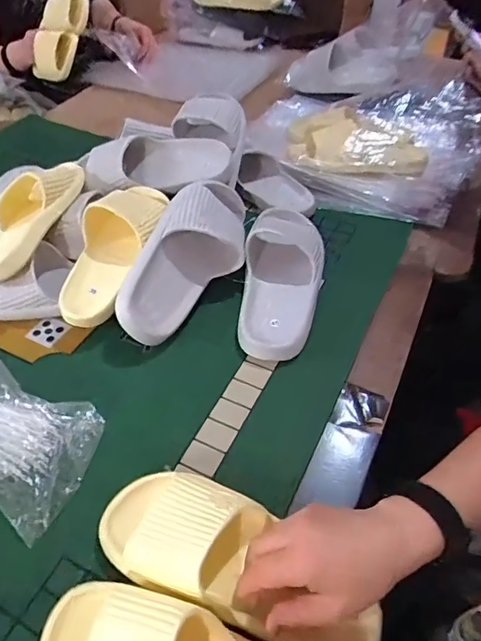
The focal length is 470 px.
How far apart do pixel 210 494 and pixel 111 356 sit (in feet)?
0.82

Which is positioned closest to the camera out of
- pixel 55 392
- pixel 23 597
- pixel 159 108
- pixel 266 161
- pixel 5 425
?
pixel 23 597

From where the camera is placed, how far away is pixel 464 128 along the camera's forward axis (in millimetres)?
934

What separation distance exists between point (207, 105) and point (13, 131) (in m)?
0.44

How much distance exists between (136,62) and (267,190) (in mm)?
770

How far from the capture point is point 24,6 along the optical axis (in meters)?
1.22

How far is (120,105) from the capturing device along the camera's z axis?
111.3 cm

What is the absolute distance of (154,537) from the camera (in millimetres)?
397

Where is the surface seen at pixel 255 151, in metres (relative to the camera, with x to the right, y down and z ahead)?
(0.027, -0.305, 0.848)

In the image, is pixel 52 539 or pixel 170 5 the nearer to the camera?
pixel 52 539

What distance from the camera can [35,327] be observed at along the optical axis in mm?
625

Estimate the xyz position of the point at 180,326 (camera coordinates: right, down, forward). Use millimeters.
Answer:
(-80, 7, 624)

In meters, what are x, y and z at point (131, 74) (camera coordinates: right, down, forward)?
(-0.267, -0.604, 1.152)

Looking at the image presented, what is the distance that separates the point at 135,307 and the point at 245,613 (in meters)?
0.36

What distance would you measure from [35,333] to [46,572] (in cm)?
30.4

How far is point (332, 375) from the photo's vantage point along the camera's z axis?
0.76 metres

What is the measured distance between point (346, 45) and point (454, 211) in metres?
0.51

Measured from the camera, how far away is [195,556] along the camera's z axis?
1.221 feet

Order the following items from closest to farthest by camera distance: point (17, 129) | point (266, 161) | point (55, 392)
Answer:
point (55, 392), point (266, 161), point (17, 129)

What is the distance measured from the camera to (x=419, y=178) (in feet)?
2.73

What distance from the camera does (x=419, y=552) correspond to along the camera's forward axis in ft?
1.18

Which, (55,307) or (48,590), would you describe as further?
(55,307)

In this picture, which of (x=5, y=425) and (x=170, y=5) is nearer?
(x=5, y=425)
